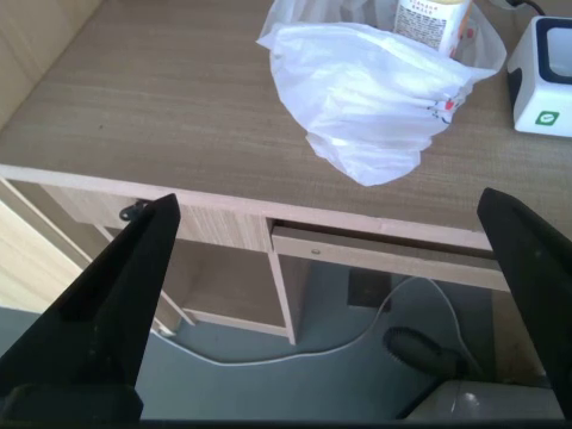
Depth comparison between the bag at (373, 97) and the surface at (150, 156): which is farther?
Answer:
the surface at (150, 156)
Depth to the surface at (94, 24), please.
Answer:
about 538 mm
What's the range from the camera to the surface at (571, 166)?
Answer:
about 362 mm
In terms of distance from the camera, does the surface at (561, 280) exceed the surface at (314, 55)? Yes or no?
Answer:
no
